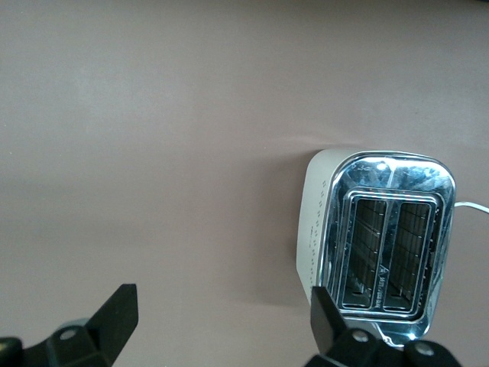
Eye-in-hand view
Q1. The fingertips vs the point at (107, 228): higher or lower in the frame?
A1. The fingertips are lower in the frame.

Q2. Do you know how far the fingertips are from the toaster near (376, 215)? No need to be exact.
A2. About 26 centimeters straight-line.

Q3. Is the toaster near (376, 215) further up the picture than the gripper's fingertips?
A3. Yes.

